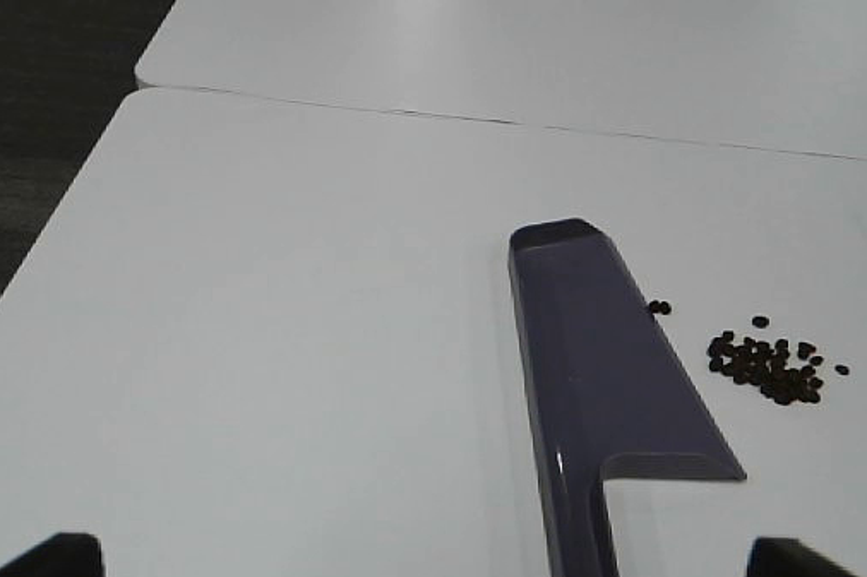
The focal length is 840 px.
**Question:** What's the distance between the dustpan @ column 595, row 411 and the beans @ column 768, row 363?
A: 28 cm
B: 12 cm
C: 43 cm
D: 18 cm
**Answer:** B

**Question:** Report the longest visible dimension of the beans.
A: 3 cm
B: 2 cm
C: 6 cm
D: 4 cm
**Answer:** C

